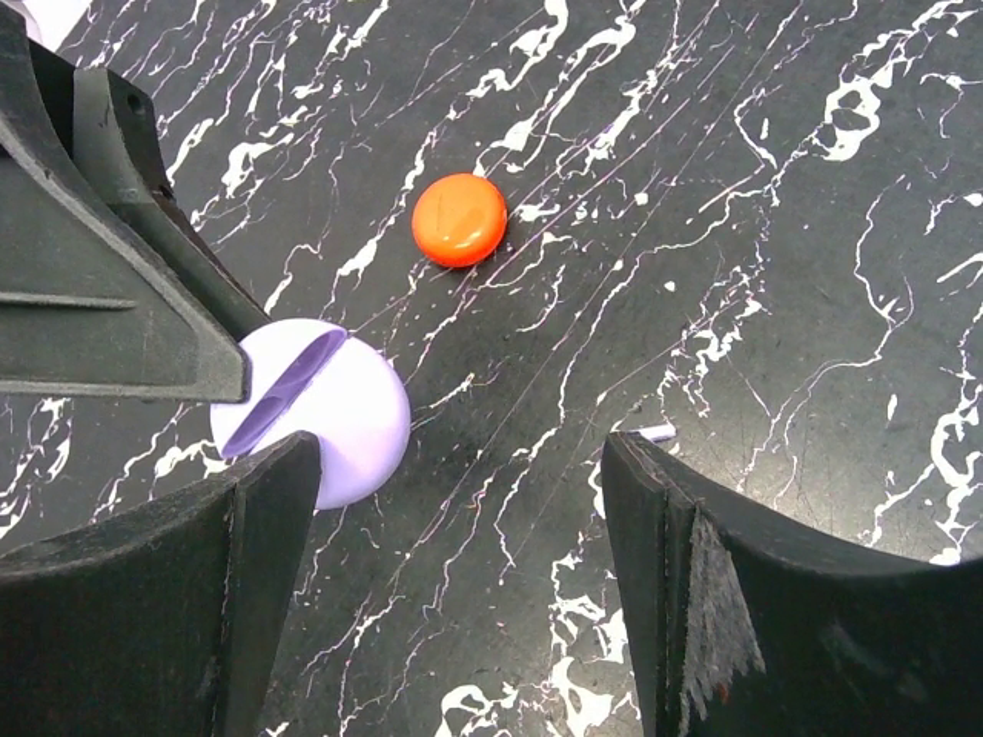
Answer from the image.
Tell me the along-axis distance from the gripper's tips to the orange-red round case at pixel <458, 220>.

Around 17 cm

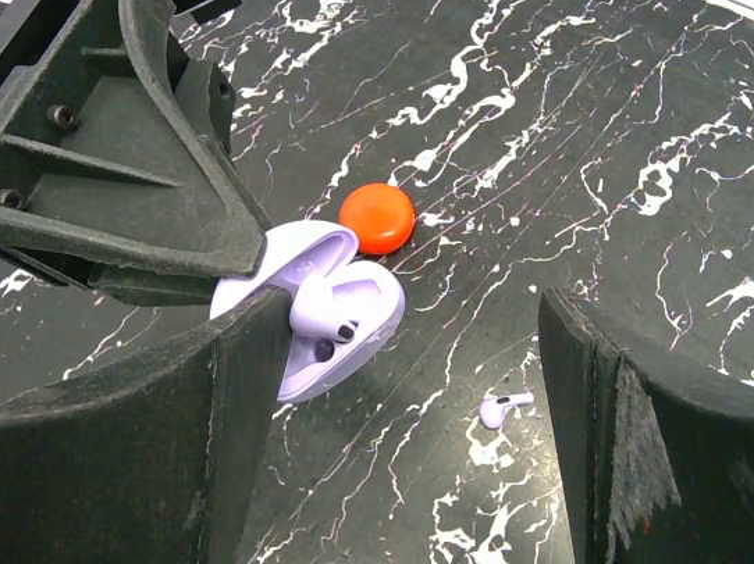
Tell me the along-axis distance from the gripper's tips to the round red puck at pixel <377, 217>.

Around 15 cm

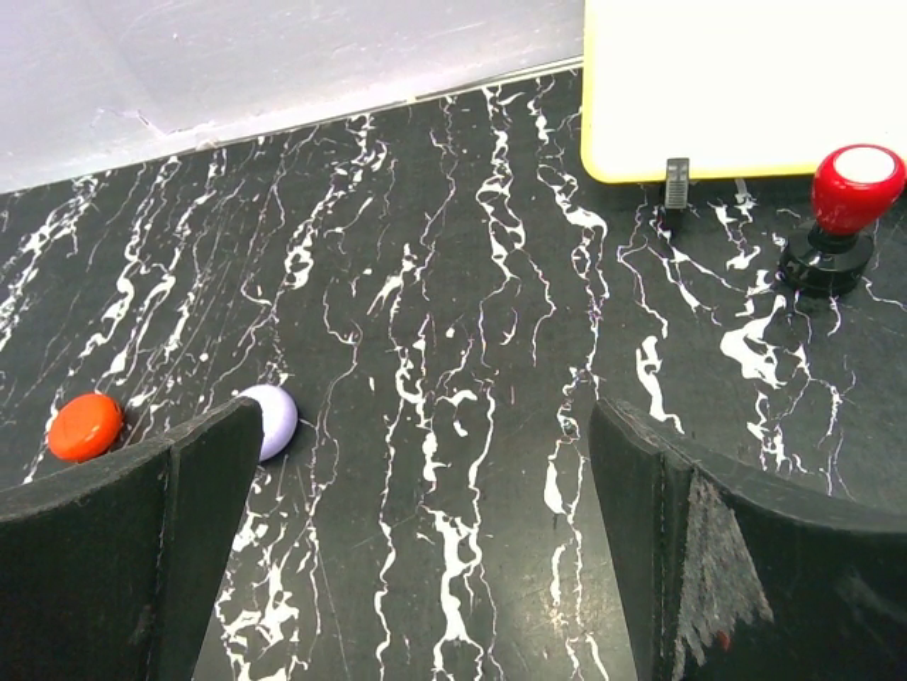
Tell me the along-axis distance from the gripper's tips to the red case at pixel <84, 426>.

Around 12 cm

